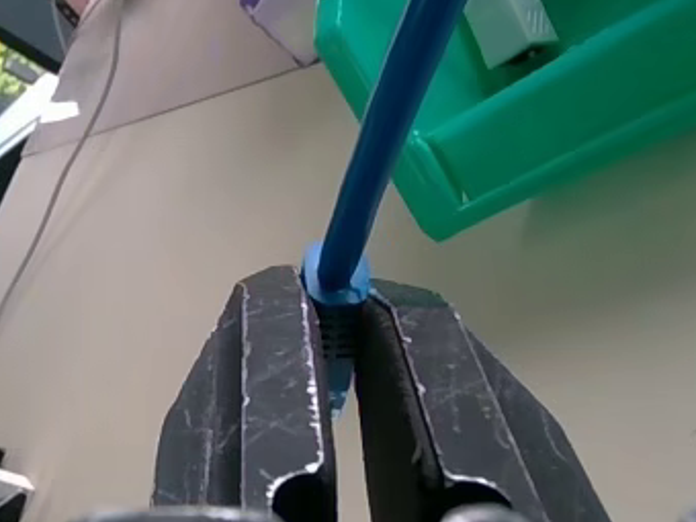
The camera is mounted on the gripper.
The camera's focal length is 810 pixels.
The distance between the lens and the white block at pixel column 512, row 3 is 0.238 metres.
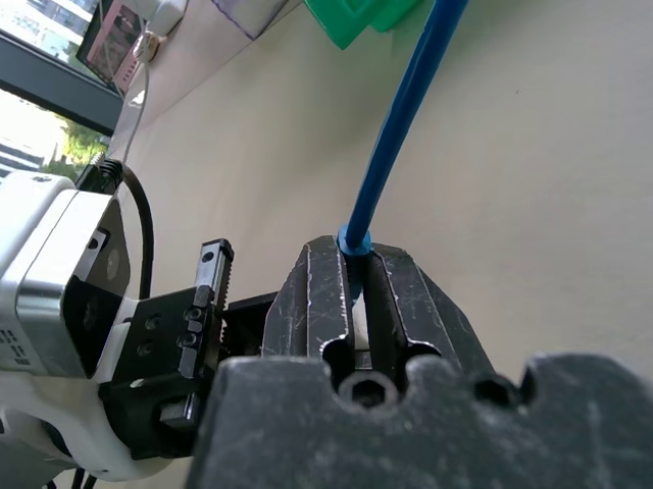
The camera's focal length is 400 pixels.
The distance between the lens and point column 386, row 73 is 0.196 metres.
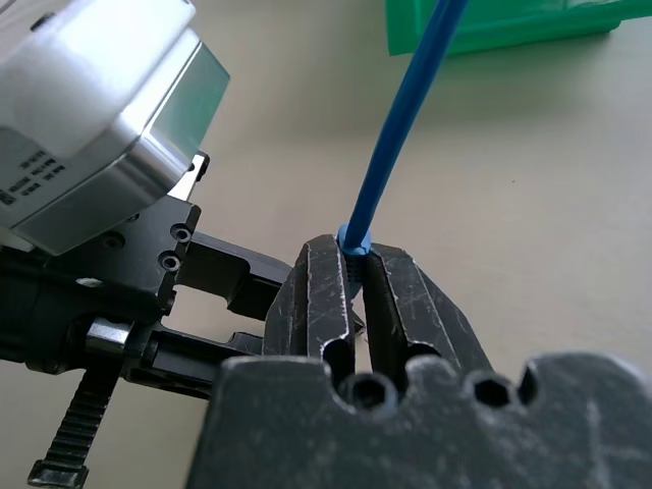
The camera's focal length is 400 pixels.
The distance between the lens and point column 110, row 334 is 0.099 metres.
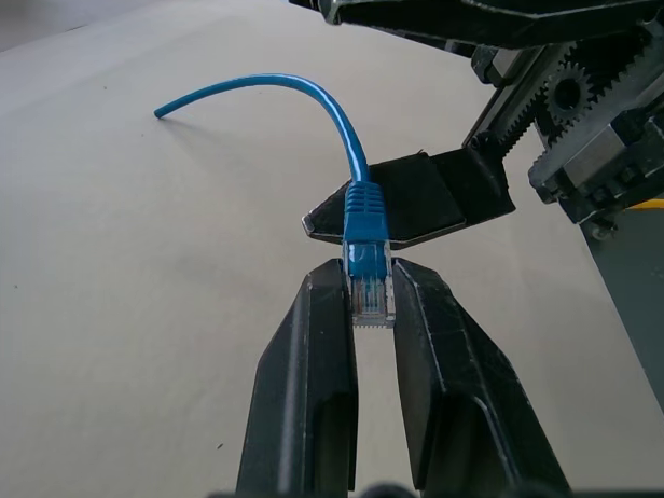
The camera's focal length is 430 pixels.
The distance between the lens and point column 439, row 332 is 0.068 metres.
